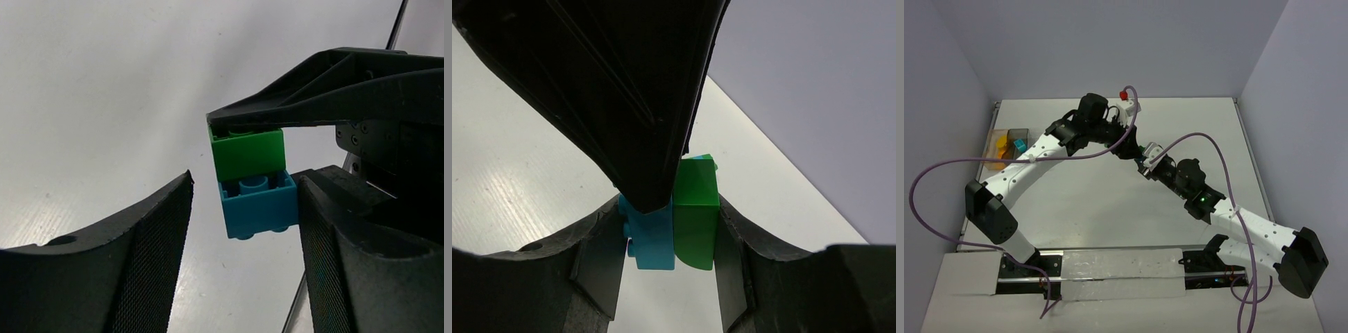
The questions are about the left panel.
Query: What is the distance that the fingertips are from the green lego at pixel [248, 154]? (Unit: cm) Number only.
Result: 1.4
